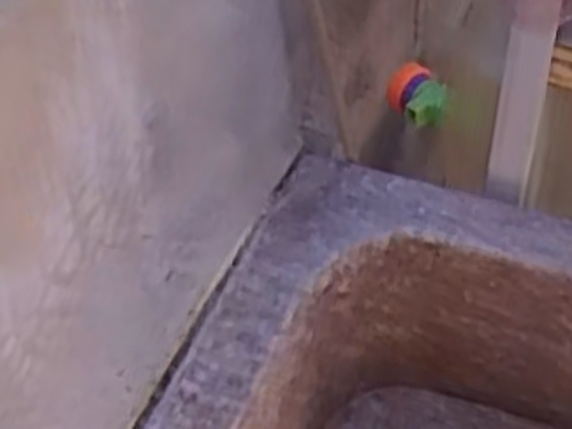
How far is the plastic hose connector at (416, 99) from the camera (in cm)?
82.6
